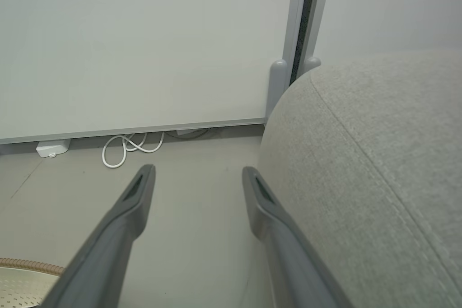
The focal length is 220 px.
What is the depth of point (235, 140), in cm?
71.2
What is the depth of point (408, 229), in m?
0.11
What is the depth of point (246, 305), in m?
0.38
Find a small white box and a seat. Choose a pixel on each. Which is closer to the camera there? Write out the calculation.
Small white box: pixel (52, 148), depth ≈ 72.3 cm
Seat: pixel (387, 158), depth ≈ 13.7 cm
Depths: 13.7 < 72.3
Closer to the camera: seat
